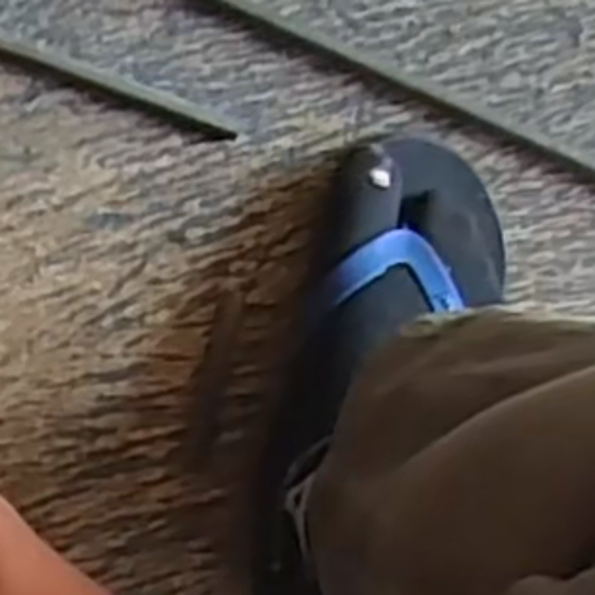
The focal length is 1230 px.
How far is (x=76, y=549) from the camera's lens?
0.625 meters

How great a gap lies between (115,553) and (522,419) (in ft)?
1.104

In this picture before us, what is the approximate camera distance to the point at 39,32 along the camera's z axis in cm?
63.6

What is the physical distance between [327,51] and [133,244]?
14.7cm

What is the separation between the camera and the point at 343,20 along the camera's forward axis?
25.98 inches

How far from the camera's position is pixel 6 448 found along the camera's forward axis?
62.1 cm

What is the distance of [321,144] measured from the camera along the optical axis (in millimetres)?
656

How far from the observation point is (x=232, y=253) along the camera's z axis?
2.125 ft

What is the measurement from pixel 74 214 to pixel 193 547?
184mm

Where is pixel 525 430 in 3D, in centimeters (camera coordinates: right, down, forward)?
(6.2, 3.6, 34.2)

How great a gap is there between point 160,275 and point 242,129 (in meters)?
0.089

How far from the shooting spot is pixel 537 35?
677 mm

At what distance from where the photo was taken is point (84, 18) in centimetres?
63.9

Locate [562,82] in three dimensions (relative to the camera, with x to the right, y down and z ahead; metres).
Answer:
(0.143, -0.116, 0.676)

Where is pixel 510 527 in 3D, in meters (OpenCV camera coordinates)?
(0.055, 0.060, 0.324)

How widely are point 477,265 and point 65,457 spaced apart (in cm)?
23.4

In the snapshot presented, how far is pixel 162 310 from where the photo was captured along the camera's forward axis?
0.639 meters

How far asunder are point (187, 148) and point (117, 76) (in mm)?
53
